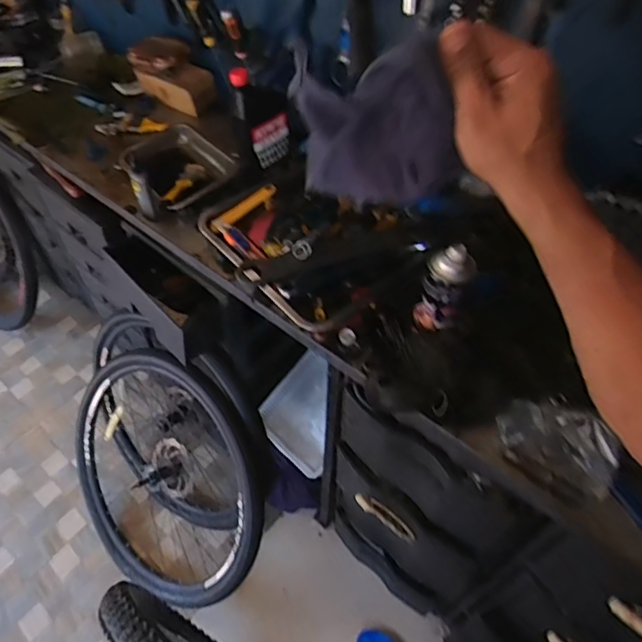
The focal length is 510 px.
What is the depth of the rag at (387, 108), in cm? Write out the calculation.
Endpoints: (289, 97), (453, 97)
Physical span ≈ 12.6 cm
Span in the image = 453 − 289 = 164 px
Distance = focal length × physical span ÷ span in the image = 510 × 12.6 ÷ 164 = 39.2 cm
